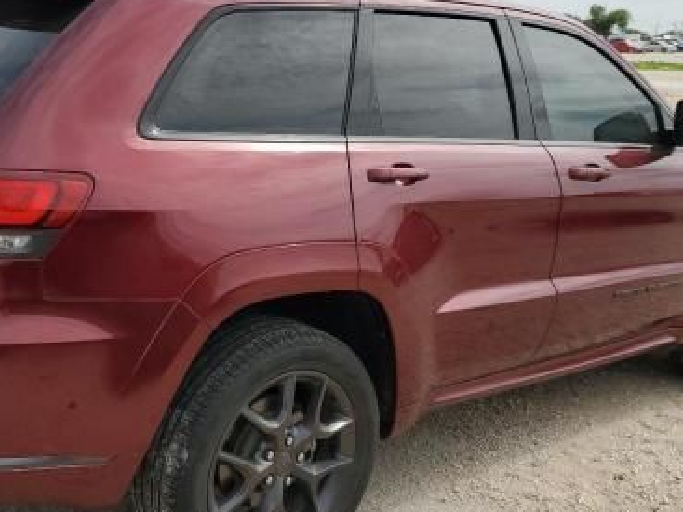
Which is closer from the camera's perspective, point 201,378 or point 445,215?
point 201,378

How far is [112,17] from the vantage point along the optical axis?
2.63 meters

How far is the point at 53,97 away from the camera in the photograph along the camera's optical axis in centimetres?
249

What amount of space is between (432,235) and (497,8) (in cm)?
99

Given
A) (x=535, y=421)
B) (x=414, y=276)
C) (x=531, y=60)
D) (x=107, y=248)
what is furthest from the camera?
(x=535, y=421)

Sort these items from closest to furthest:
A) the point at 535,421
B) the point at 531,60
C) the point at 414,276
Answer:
the point at 414,276 → the point at 531,60 → the point at 535,421

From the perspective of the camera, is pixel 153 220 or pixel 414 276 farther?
pixel 414 276

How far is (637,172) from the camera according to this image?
13.3 ft

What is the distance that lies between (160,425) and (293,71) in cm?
107

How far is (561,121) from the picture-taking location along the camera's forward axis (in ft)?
12.5

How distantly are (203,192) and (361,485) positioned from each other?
1.10 m

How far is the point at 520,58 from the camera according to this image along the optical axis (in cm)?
370

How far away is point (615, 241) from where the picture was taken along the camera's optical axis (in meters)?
3.99

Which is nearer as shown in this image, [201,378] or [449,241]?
[201,378]

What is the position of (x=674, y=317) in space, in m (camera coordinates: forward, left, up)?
(4.49, -1.43, -0.26)

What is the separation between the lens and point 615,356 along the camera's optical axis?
4.21 m

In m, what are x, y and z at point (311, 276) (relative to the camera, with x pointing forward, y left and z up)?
(2.83, 0.08, -0.06)

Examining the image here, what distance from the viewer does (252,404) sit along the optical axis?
290 cm

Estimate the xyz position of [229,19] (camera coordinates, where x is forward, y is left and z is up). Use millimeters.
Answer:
(2840, 309, 653)

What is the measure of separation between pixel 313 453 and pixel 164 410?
0.61 meters

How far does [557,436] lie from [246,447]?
5.90 ft

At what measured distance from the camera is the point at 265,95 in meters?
2.89

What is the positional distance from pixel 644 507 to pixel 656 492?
0.50ft
